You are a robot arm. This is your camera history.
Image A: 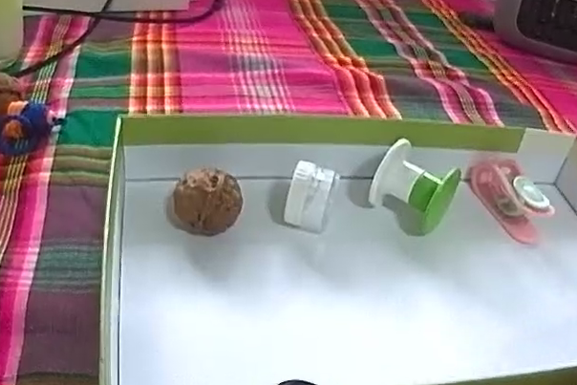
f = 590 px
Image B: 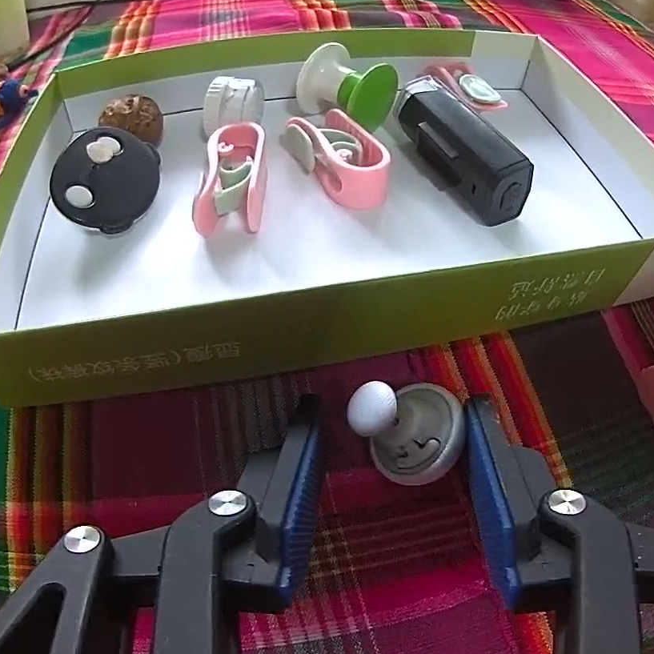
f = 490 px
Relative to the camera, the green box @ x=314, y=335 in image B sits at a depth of 12.3cm.
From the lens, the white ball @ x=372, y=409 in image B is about 11.2cm away.
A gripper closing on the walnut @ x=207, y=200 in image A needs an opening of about 2.9cm.
